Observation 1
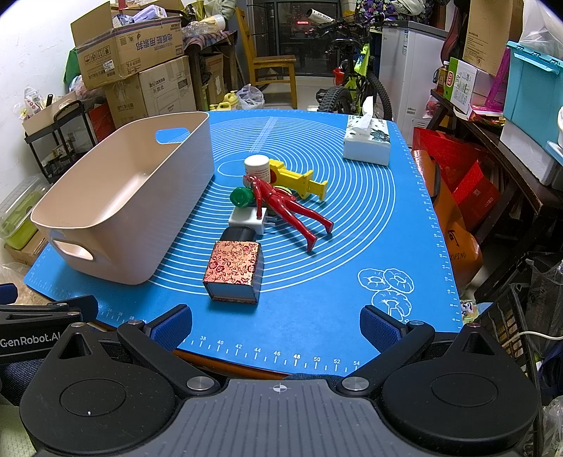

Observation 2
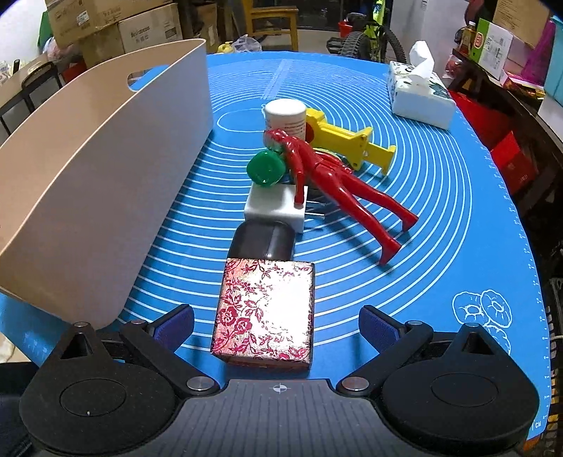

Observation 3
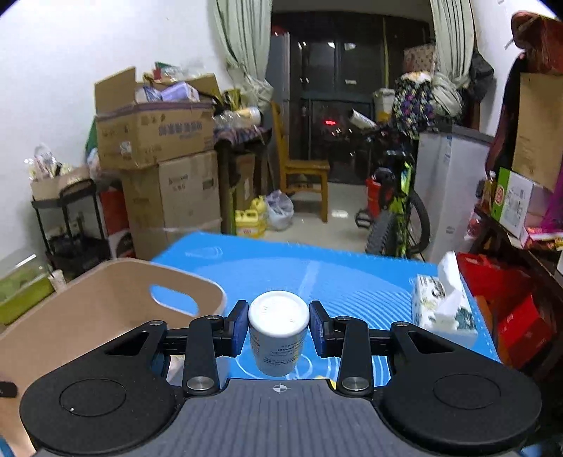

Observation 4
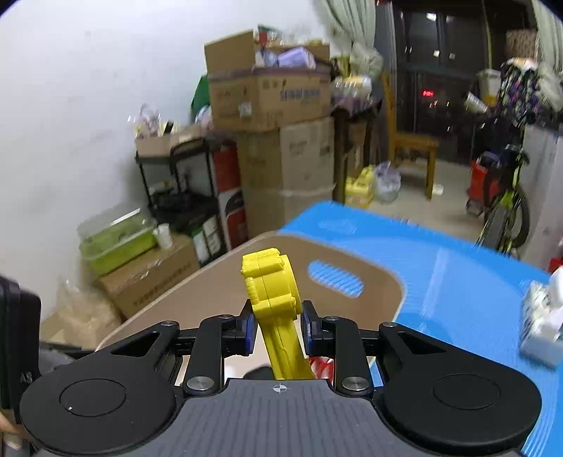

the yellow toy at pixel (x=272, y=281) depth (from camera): 4.7 inches
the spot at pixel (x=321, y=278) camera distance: 14.1 inches
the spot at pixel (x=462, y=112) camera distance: 82.1 inches
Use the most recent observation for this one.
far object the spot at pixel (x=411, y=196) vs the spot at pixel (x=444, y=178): the spot at pixel (x=444, y=178)
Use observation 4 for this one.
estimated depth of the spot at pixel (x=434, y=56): 75.2 inches
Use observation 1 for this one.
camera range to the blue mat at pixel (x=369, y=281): 11.6 inches
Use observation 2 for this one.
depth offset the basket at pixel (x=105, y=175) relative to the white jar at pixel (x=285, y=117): -3.2 inches
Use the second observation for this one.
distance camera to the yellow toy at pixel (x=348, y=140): 8.9 inches
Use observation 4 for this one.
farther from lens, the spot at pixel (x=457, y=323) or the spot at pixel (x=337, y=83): the spot at pixel (x=337, y=83)
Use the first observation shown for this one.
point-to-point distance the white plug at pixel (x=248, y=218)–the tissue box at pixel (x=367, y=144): 10.7 inches
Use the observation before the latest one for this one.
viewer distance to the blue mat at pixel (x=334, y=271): 20.2 inches
